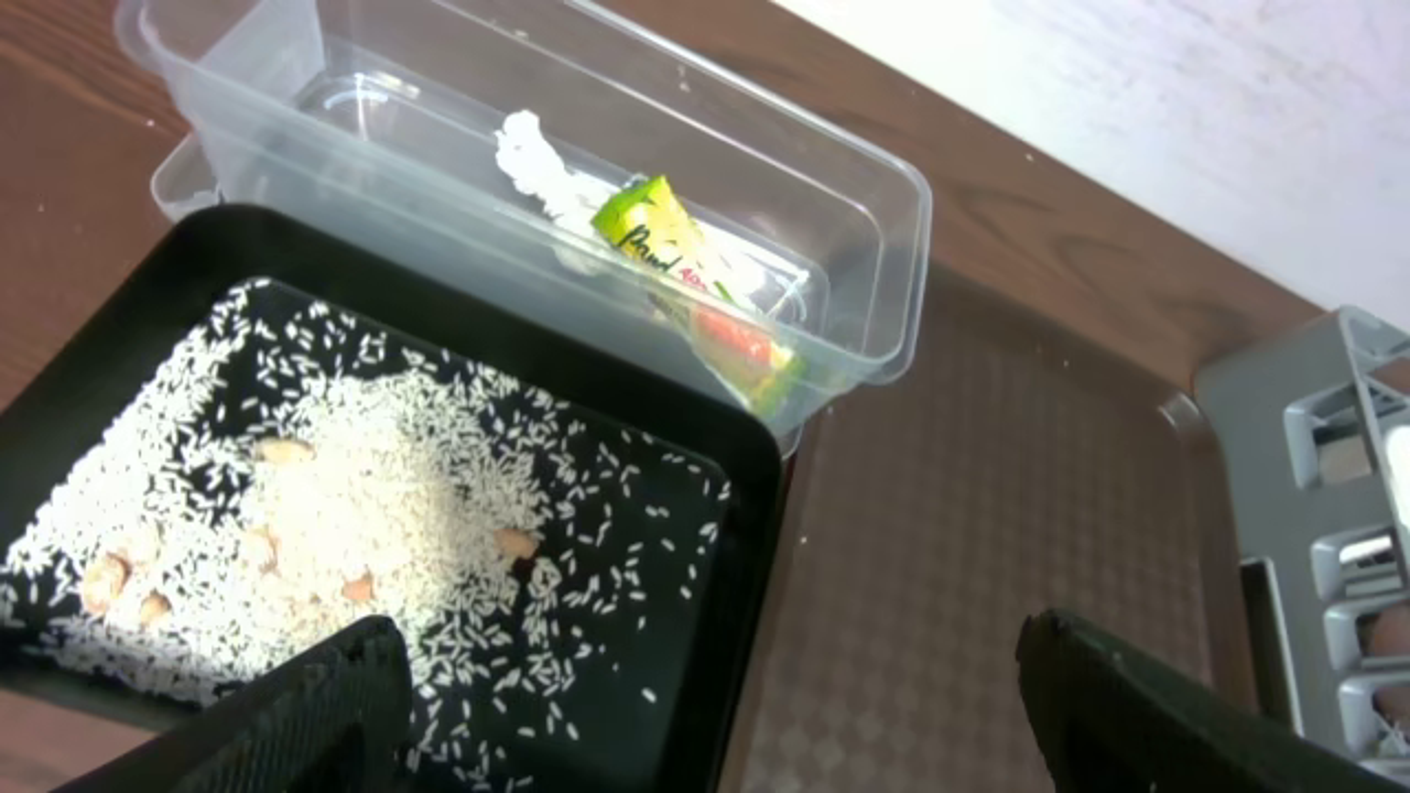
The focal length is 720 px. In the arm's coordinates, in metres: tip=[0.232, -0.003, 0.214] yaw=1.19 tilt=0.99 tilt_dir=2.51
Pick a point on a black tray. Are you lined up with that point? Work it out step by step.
Black tray: at (236, 243)
Where the gripper would land if lowered straight down: (499, 725)
Gap right in the picture ≈ -0.138 m
Gap up in the picture ≈ 0.184 m
Picture right, in the arm's axes = (cos(yaw), sin(yaw)) = (cos(1.19), sin(1.19)) = (0.372, 0.928)
Picture up, in the arm's axes = (-sin(yaw), cos(yaw)) = (-0.928, 0.372)
Move = gap right × picture right + gap up × picture up = -0.138 × (0.372, 0.928) + 0.184 × (-0.928, 0.372) = (-0.222, -0.060) m
Goal = tip + move = (0.232, -0.003) + (-0.222, -0.060) = (0.010, -0.063) m
Distance to move = √((-0.222)² + (-0.060)²) = 0.230 m
Lined up (within 0.02 m)? 0.230 ≥ 0.02, so no
